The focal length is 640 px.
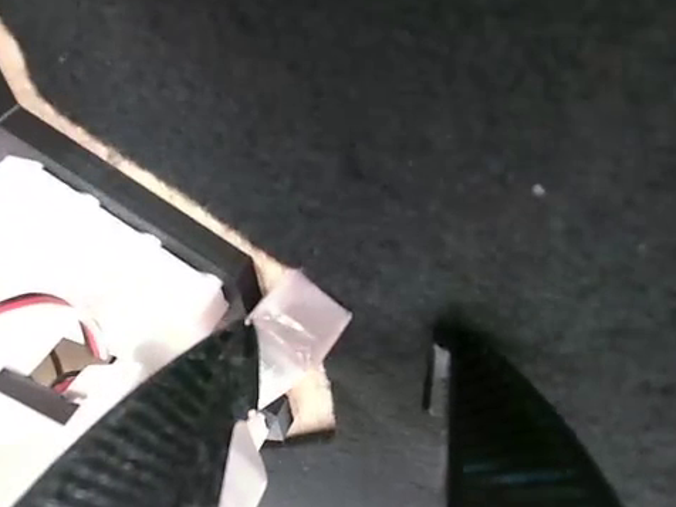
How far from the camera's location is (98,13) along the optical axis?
0.332 ft

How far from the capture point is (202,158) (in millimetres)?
115

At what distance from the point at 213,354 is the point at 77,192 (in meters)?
0.05

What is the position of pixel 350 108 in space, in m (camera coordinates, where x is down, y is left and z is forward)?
(-0.021, -0.002, 0.094)

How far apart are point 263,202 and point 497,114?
47 millimetres

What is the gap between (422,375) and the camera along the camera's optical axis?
0.13 metres

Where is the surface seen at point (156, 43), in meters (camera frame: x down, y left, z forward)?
(-0.033, 0.029, 0.100)

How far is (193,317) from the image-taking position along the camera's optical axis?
134 mm

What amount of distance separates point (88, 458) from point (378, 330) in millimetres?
59

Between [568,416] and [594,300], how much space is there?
0.03 metres

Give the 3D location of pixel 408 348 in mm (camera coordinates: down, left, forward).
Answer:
(19, -14, 128)

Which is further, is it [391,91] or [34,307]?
[34,307]

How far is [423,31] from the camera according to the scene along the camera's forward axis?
3.21 inches

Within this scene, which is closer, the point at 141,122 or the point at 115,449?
the point at 115,449

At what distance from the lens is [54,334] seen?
0.15m

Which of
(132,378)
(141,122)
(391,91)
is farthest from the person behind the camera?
(132,378)

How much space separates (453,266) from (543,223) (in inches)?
0.70

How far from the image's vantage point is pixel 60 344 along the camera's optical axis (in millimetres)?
160

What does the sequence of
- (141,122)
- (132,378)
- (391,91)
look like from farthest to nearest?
(132,378)
(141,122)
(391,91)

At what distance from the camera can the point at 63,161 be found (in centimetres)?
13.2

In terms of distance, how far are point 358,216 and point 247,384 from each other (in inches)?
1.56

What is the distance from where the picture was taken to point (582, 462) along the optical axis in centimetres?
9.4

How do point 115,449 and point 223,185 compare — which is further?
point 223,185
